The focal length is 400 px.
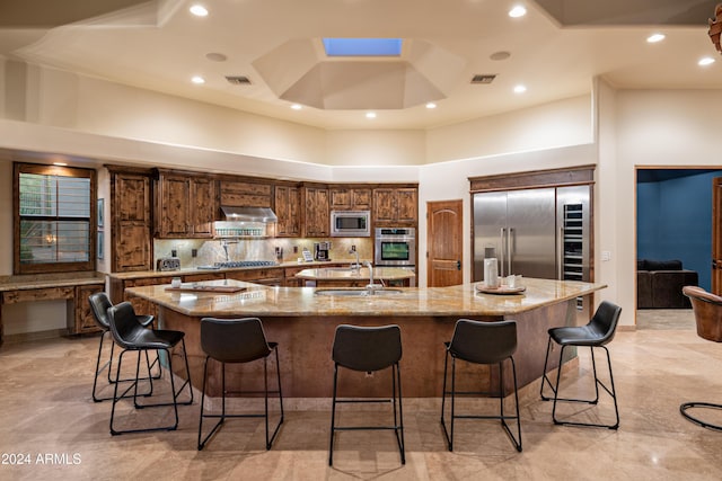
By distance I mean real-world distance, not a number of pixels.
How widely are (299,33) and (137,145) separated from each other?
2.96 metres

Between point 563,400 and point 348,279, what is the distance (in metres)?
3.07

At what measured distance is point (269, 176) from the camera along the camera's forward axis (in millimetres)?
7195

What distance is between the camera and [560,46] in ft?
15.6

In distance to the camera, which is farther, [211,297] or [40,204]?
[40,204]

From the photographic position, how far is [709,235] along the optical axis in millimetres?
8391

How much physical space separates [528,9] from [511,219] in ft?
10.6

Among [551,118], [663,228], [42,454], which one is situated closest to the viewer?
[42,454]

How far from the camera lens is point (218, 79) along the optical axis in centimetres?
567

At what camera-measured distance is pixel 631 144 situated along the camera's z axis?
6000mm

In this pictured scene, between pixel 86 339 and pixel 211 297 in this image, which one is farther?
pixel 86 339

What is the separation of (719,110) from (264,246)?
765cm

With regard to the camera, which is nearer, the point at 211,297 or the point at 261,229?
the point at 211,297

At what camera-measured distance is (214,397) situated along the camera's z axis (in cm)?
337

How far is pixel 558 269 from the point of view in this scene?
5.96 m

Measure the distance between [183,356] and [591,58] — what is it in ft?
19.3

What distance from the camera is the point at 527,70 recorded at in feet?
17.8

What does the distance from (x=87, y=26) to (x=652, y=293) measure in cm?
978

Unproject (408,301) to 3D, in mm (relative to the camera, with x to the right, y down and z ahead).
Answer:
(402, 510, 3338)

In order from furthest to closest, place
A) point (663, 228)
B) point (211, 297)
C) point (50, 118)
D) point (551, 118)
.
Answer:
point (663, 228), point (551, 118), point (50, 118), point (211, 297)

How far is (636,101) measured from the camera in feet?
19.8

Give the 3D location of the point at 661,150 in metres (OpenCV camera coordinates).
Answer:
(4.51, -1.35, 5.98)

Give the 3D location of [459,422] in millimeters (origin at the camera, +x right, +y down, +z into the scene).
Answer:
(784, 1451, 3162)
